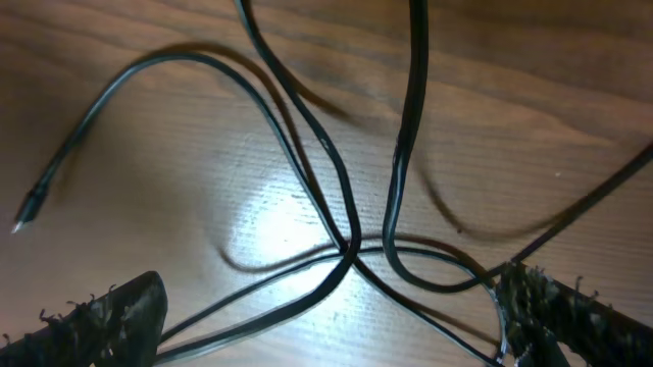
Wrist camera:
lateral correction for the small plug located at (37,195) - Left.
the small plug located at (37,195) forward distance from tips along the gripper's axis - 11.5 centimetres.
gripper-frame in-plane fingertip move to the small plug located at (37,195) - Left by 18.5 centimetres, down by 2.4 centimetres.
